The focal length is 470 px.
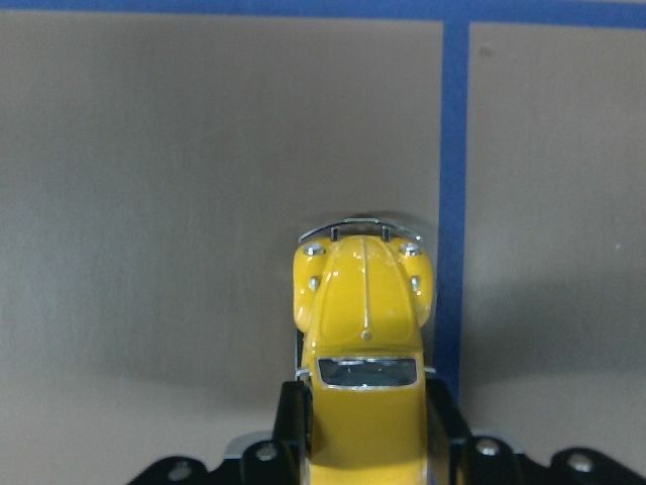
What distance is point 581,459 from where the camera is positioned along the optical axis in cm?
10.5

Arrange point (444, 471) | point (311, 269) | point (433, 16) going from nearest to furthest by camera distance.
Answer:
point (444, 471)
point (311, 269)
point (433, 16)

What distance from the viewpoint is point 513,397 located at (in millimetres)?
183

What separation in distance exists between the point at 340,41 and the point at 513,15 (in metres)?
0.065

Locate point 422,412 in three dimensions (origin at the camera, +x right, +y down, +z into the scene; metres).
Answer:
(0.028, 0.049, 0.136)

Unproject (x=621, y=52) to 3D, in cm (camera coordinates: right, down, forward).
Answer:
(11.2, -7.3, 17.6)

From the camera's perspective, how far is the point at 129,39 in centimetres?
16.6

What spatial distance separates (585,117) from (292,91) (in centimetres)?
11.1

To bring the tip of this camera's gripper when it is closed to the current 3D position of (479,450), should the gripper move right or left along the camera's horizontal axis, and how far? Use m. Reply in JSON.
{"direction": "right", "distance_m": 0.025}

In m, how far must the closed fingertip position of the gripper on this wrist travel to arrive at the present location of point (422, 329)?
0.040

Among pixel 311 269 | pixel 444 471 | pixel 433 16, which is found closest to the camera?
pixel 444 471

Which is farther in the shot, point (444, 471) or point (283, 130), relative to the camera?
point (283, 130)

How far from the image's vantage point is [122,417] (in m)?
0.175

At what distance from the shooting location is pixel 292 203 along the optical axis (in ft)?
0.568

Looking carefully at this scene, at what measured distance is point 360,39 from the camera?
0.170 m

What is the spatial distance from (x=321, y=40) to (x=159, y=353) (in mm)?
129

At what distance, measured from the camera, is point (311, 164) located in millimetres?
172

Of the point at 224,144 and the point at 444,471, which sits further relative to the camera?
the point at 224,144

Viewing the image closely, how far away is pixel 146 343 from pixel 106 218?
4.8cm

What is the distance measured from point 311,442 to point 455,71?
0.137m

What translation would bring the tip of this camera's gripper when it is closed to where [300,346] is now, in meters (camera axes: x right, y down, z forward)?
(-0.022, -0.020, 0.011)

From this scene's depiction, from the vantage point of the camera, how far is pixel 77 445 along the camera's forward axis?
6.87 inches

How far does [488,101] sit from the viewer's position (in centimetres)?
17.5

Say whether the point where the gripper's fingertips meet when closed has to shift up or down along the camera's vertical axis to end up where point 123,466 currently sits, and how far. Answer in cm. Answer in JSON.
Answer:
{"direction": "down", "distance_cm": 2.6}

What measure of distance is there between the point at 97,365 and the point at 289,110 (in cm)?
11.7

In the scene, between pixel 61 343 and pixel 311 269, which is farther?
pixel 61 343

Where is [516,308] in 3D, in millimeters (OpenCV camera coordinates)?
(74, 25, 181)
